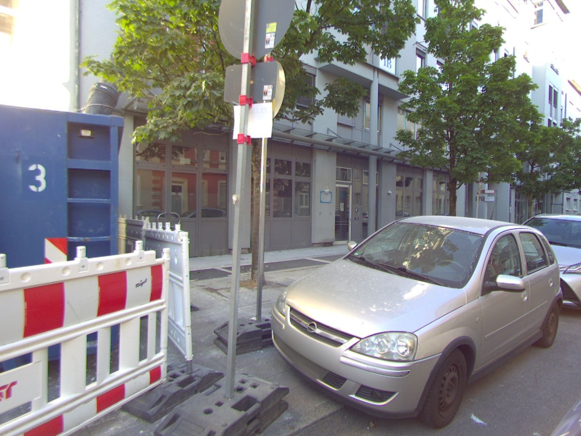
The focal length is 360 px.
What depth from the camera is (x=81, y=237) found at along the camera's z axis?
3084 mm

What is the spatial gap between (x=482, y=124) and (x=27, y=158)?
35.0ft

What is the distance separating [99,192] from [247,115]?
1693mm

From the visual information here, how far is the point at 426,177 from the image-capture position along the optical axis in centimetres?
1809

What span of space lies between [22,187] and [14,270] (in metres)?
0.60

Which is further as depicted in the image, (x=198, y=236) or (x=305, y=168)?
(x=305, y=168)

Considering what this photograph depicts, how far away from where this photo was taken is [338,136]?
45.2 ft

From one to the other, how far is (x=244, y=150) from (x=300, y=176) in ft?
33.5

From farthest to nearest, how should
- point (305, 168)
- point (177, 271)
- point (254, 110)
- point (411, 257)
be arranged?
point (305, 168) → point (177, 271) → point (411, 257) → point (254, 110)

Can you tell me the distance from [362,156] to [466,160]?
5.71 meters

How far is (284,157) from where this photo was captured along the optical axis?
12118 mm

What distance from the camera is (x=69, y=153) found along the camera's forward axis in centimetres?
302

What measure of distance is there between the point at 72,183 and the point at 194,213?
706 cm

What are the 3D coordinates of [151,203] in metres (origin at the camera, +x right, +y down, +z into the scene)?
(-3.52, -0.35, 9.37)

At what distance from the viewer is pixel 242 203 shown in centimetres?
235

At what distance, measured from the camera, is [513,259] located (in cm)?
366

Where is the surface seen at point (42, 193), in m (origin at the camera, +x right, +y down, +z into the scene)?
(-1.92, -0.18, 2.89)

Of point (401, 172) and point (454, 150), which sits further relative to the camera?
point (401, 172)

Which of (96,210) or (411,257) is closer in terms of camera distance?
(96,210)

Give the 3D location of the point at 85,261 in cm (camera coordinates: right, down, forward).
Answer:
(-173, 35, 316)

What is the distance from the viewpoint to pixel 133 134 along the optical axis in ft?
18.2

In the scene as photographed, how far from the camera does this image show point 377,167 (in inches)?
611

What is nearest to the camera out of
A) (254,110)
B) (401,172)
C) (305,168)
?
(254,110)
